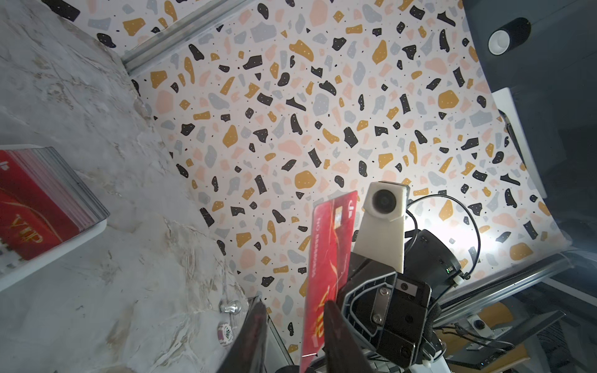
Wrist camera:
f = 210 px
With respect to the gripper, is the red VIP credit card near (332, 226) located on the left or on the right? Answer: Right
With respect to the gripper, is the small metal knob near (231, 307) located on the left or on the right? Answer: Left
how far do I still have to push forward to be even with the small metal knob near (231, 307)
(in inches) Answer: Approx. 9.9 in
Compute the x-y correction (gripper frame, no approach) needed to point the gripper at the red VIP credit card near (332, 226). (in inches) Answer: Right 0.7 in and up 1.1 in
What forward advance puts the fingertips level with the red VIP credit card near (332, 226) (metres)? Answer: Approx. 0.023 m
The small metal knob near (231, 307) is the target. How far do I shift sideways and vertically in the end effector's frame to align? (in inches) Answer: Left 5.7 in and down 13.4 in
